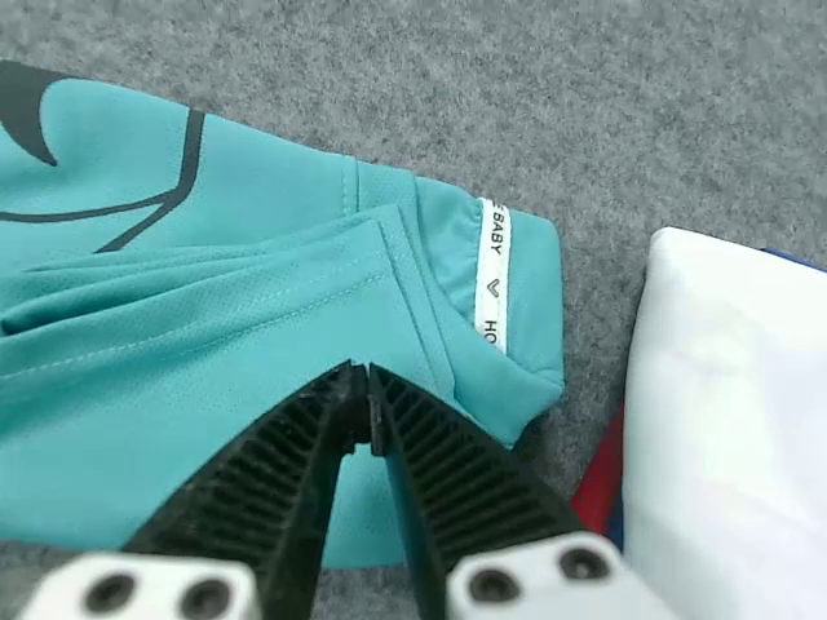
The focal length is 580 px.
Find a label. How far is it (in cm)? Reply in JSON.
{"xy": [491, 277], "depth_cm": 18.9}
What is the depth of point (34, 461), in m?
0.143
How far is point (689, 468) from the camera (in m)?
0.143
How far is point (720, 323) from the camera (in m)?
0.171
